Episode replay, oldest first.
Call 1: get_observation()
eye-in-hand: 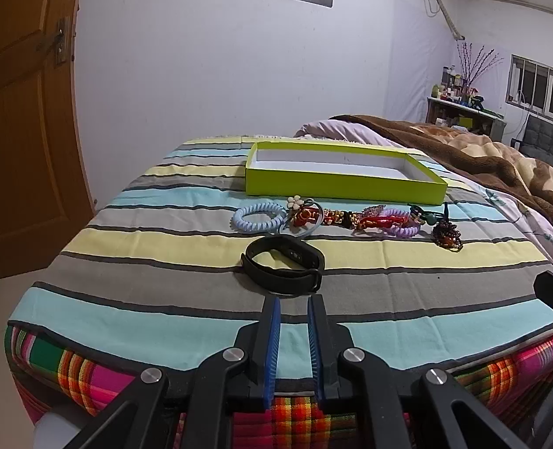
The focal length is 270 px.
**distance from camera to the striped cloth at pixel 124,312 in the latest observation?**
roughly 16.5 cm

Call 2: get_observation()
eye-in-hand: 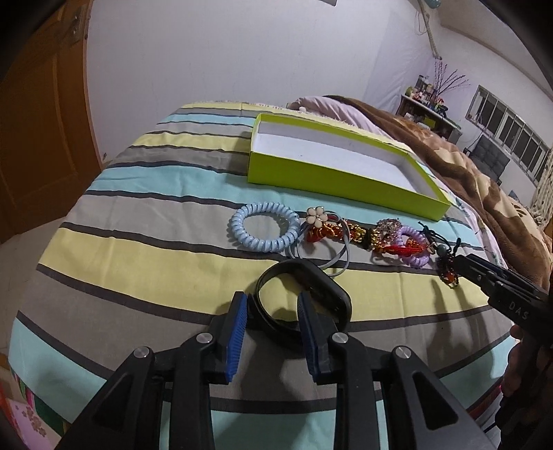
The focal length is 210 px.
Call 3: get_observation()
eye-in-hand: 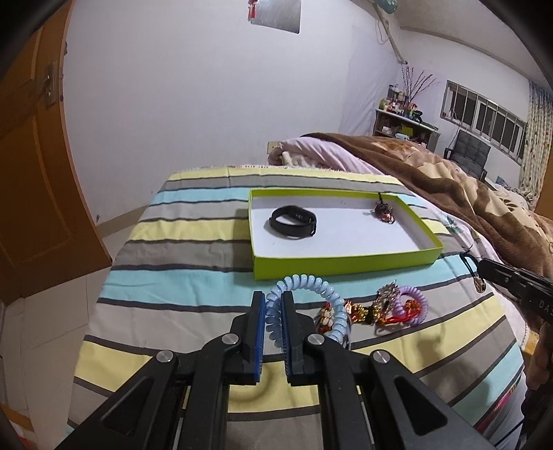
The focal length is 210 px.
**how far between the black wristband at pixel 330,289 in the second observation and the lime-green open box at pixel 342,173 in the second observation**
roughly 12.2 cm

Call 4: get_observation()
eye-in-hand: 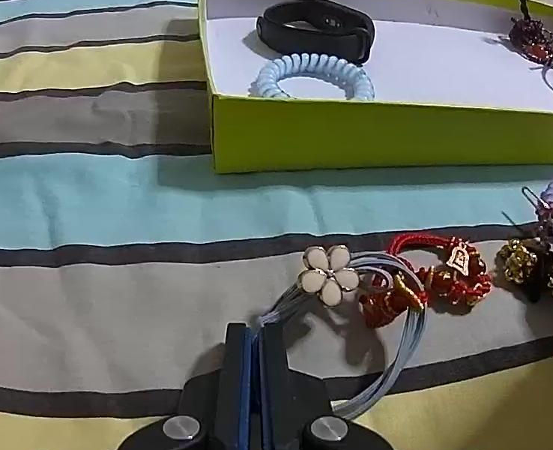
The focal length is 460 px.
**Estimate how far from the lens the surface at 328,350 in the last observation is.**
roughly 13.4 cm

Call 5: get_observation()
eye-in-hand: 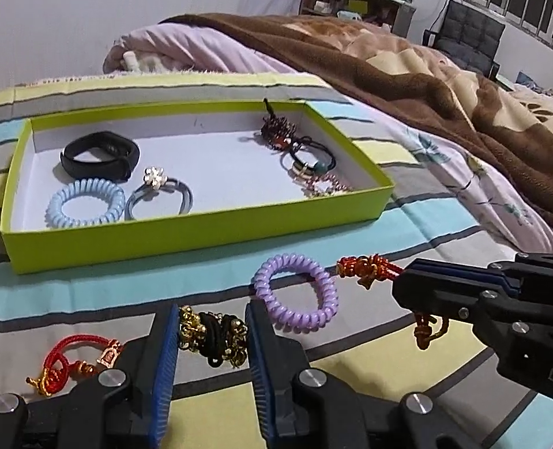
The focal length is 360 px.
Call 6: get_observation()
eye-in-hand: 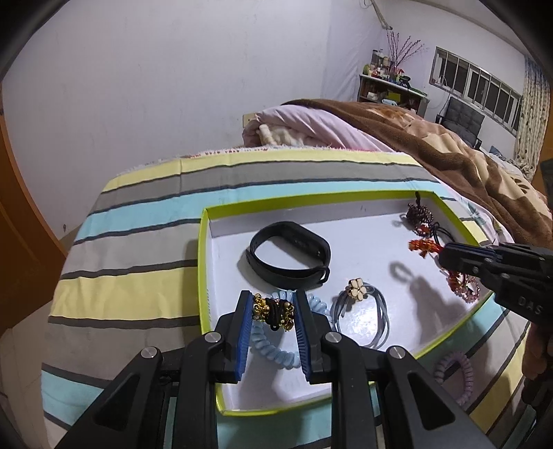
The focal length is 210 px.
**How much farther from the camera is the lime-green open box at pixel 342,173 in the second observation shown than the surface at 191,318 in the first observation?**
3.0 cm

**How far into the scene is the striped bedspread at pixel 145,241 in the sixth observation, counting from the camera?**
roughly 18.2 cm

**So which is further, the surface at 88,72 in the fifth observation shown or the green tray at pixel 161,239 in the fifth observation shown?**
the surface at 88,72 in the fifth observation shown

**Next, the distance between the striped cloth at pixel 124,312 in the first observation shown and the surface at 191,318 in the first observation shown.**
roughly 5.3 cm

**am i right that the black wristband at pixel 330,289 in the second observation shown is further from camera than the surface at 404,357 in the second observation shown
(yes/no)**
yes

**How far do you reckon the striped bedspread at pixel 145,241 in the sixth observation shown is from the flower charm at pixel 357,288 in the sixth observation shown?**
roughly 19.3 cm

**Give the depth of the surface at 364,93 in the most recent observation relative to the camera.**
roughly 176.3 cm

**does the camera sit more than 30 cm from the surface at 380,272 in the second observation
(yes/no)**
no

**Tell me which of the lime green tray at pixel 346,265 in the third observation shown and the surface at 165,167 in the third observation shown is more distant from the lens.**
the surface at 165,167 in the third observation shown

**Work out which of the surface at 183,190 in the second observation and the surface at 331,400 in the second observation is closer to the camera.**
the surface at 331,400 in the second observation

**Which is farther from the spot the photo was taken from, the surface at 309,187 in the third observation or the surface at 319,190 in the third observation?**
the surface at 309,187 in the third observation

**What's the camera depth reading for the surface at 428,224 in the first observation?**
roughly 26.9 cm

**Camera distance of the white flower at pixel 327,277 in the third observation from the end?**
roughly 13.3 cm

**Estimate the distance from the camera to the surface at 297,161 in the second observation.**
roughly 18.9 cm

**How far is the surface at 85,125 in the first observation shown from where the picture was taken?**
roughly 102.1 cm

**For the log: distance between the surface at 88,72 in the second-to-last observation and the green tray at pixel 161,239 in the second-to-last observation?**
roughly 136.5 cm

